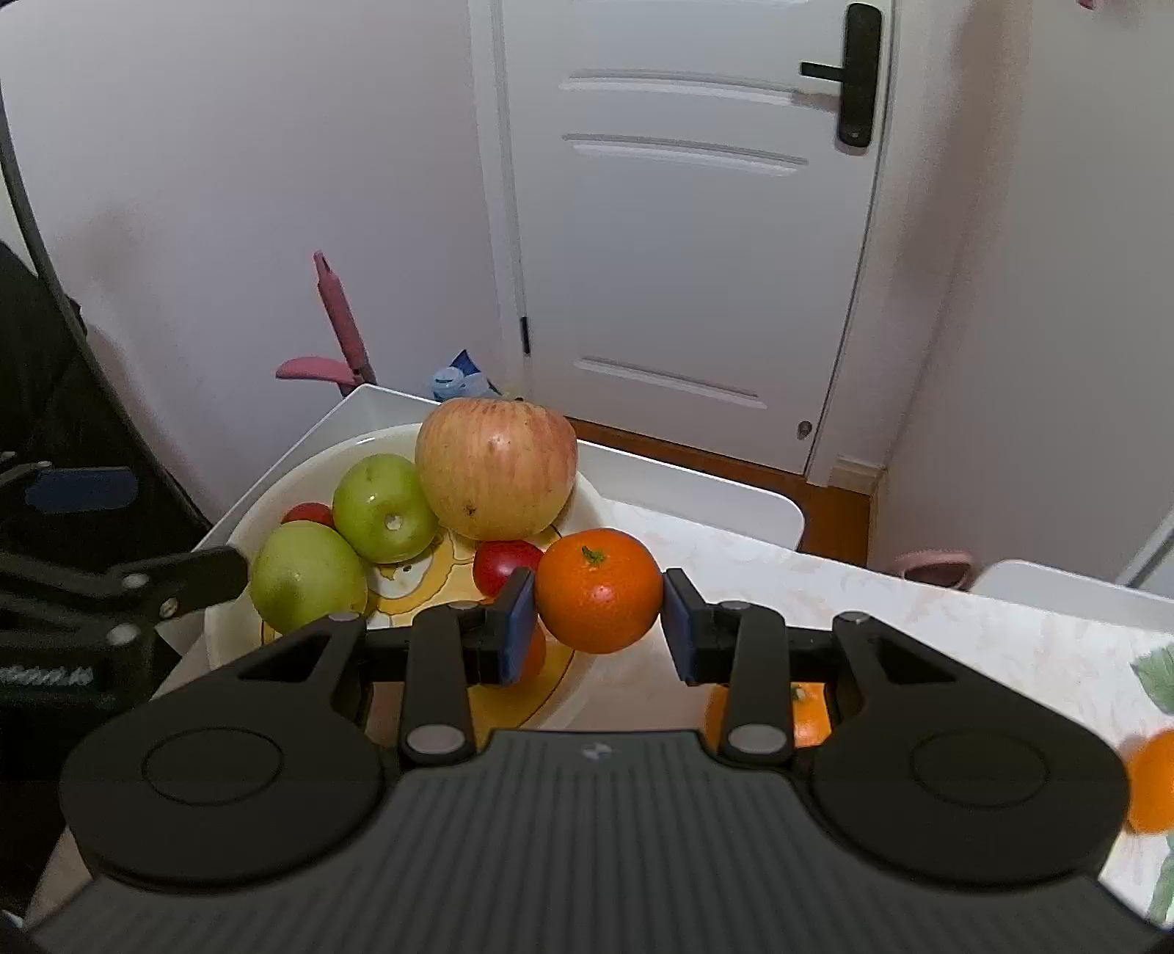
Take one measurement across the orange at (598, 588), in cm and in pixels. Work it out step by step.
Real size ≈ 3.1 cm
Edge pixels: (598, 529), (598, 653)
Size in pixels = 653 - 529 = 124 px
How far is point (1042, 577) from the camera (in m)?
0.208
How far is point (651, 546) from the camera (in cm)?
27.7
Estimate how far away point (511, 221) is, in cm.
118.2
